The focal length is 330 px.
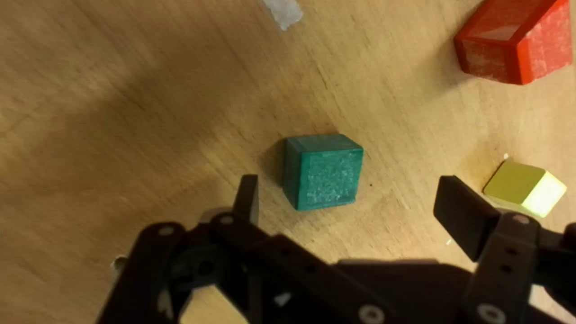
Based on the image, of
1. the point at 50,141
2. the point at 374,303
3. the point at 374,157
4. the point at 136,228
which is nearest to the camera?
the point at 374,303

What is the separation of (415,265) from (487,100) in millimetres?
164

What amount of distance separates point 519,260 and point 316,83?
4.55 inches

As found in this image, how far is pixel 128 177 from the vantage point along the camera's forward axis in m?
0.156

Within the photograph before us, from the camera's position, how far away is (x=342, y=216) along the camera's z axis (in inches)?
8.13

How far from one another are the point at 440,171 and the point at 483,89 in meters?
0.058

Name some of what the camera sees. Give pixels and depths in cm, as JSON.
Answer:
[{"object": "orange block", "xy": [508, 50], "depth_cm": 16.0}, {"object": "yellow cube", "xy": [522, 186], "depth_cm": 21.8}, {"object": "green block", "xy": [332, 178], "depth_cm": 16.5}]

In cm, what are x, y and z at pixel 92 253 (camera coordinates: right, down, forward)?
(-9.7, 4.5, 16.3)

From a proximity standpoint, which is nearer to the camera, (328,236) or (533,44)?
(533,44)

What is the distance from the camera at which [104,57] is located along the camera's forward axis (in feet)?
0.448

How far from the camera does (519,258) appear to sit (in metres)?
0.090

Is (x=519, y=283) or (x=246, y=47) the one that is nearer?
(x=519, y=283)

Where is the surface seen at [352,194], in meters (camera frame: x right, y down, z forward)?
(0.033, 0.017, 0.173)

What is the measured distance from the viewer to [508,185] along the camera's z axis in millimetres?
225

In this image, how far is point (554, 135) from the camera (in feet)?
0.810

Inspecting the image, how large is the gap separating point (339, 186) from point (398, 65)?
0.075 meters

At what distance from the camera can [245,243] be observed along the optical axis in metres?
0.098

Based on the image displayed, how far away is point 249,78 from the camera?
158 mm
